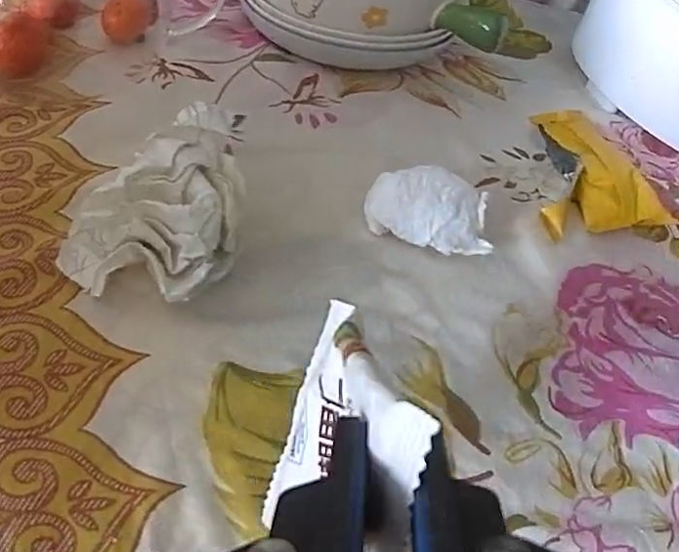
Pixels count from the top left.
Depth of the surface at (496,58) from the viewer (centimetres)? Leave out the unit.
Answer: 47.4
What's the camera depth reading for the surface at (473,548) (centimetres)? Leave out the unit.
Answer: 7.6
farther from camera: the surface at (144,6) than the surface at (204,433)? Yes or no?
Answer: Yes
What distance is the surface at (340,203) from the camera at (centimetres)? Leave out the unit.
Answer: 32.6
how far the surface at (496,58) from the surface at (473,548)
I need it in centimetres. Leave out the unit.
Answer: 47.0
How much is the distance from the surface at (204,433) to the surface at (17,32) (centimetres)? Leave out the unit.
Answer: 27.9
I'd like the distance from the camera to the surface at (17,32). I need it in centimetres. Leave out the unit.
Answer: 32.0
